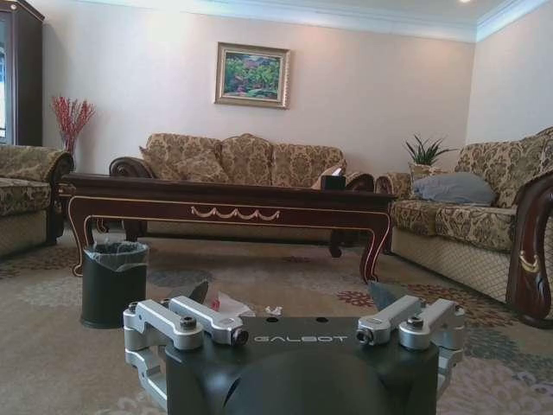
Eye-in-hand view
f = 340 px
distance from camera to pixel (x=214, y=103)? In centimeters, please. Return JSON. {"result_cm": 371.5}
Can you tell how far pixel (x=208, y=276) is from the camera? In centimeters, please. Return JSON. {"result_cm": 185.5}
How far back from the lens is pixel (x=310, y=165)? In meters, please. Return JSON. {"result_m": 3.528}
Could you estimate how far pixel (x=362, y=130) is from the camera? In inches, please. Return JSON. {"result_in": 153.3}
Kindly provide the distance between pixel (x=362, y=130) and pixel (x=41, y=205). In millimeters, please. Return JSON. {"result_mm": 3189}
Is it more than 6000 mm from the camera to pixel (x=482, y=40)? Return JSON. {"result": false}
